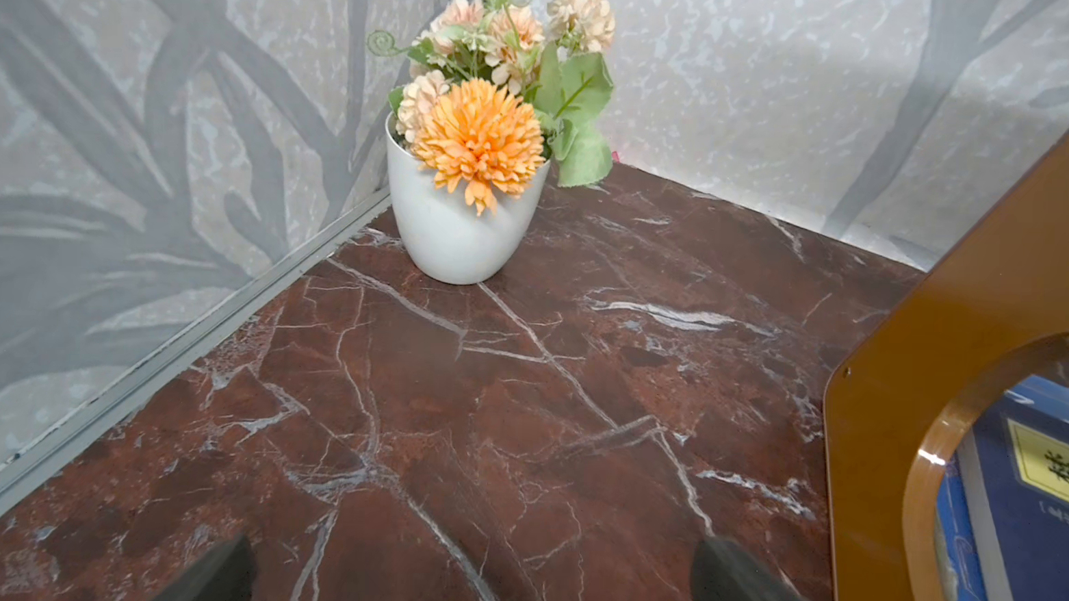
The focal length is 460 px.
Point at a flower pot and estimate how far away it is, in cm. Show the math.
Location: (462, 246)
Edge pixels: (391, 192), (525, 232)
Apparent size = sqrt((525 - 391)^2 + (232 - 192)^2) = 140 px
Real size: about 8.3 cm
Depth = focal length * real size / apparent size = 460 * 8.3 / 140 = 27.3 cm
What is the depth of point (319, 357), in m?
0.25
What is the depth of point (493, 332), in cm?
27.7
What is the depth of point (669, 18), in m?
0.41
